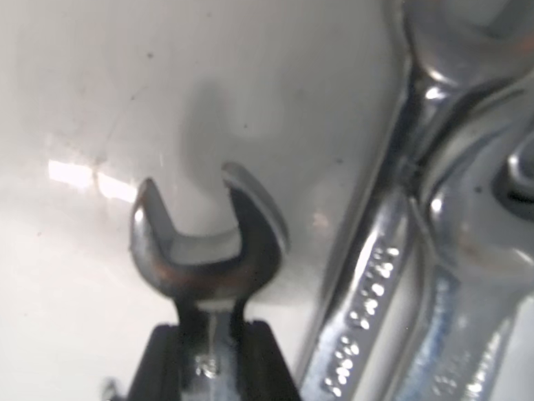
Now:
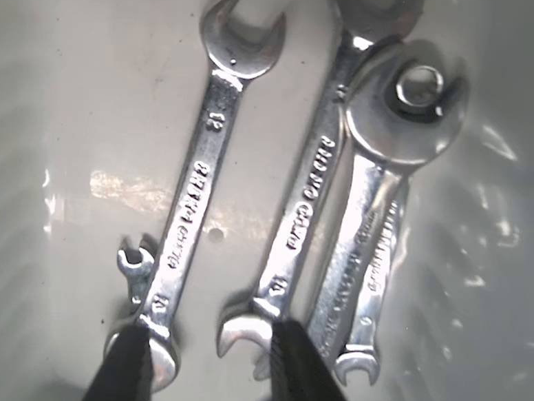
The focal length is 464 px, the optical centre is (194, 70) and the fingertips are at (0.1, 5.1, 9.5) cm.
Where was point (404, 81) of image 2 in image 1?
[522, 150]
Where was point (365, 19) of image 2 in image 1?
[454, 50]
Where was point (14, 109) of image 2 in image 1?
out of view
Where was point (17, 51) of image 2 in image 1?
out of view
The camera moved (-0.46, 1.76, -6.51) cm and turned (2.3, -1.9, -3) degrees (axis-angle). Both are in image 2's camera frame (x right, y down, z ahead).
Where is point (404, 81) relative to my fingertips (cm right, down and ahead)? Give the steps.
In image 1: (522, 150)
Lens distortion: small
Without the rotation = (522, 150) rotated by (-2.3, 1.9, 3) degrees = (543, 190)
Parallax in x = 543 − 404 = 139 px
Pixels from centre = 543 − 194 = 349 px
Depth = (focal length × move right − pixels from centre × move ahead) ÷ parallax = (464 × (-0.46) − 349 × (-6.51)) ÷ 139 = (-213.44 − (-2271.99)) ÷ 139 = 2058.55 ÷ 139 = 14.8 cm
Right of the camera = (x − centre x) × depth ÷ focal length = (404 − 194) × 14.8 ÷ 464 = 6.7 cm
Down from the camera = (y − centre y) × depth ÷ focal length = (81 − 70) × 14.8 ÷ 464 = 0.4 cm
Offset = (right, down, depth) − fingertips = (6.7, 0.4, 14.8) − (0.1, 5.1, 9.5) = (6.6, -4.7, 5.3) cm
Is that point where the fingertips would close? no
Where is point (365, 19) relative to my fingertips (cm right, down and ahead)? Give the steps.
In image 1: (454, 50)
Lens distortion: small
Without the rotation = (454, 50) rotated by (-2.3, 1.9, 3) degrees = (475, 83)
Parallax in x = 475 − 365 = 110 px
Pixels from centre = 475 − 194 = 281 px
Depth = (focal length × move right − pixels from centre × move ahead) ÷ parallax = (464 × (-0.46) − 281 × (-6.51)) ÷ 110 = (-213.44 − (-1829.31)) ÷ 110 = 1615.87 ÷ 110 = 14.7 cm
Right of the camera = (x − centre x) × depth ÷ focal length = (365 − 194) × 14.7 ÷ 464 = 5.4 cm
Down from the camera = (y − centre y) × depth ÷ focal length = (19 − 70) × 14.7 ÷ 464 = -1.6 cm
Offset = (right, down, depth) − fingertips = (5.4, -1.6, 14.7) − (0.1, 5.1, 9.5) = (5.3, -6.7, 5.2) cm
Is that point where the fingertips would close? no
